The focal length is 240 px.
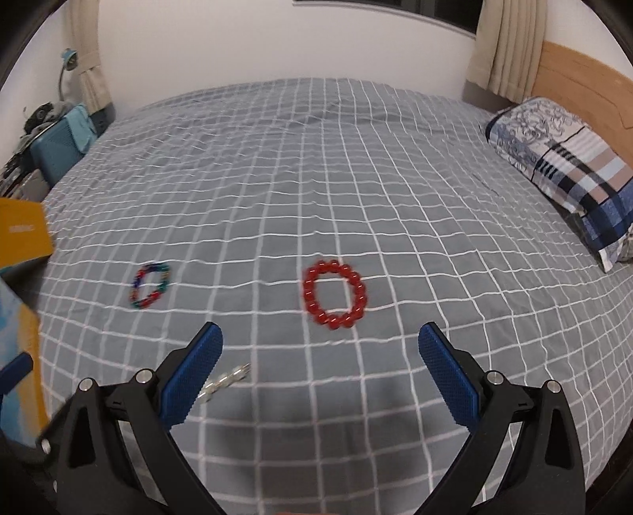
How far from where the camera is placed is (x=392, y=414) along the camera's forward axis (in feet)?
0.571

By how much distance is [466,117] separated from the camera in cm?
69.9

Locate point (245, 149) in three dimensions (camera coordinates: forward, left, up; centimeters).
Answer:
(51.3, 18.4, 25.6)

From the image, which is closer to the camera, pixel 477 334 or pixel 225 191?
pixel 477 334

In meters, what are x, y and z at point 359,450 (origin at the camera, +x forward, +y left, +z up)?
(0.153, -0.029, -0.157)

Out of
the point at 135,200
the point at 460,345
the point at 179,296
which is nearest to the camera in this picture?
the point at 460,345

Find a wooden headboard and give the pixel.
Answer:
(577, 79)

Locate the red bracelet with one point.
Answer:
(334, 295)

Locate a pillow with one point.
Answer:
[561, 166]

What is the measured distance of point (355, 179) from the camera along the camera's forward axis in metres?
0.427

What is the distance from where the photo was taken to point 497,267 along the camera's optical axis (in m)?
0.273

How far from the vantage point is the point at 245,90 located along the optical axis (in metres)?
0.752

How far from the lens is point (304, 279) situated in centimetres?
26.1

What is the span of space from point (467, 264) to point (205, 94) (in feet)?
3.471

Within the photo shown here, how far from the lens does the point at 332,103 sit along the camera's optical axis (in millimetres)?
668

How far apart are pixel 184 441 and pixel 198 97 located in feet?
3.548

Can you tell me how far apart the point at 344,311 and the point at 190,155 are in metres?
0.539

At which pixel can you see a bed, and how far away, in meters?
(316,178), 0.424 meters

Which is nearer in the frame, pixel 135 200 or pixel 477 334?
pixel 477 334

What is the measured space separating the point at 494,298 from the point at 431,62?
104.8cm

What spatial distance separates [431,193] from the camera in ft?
1.322
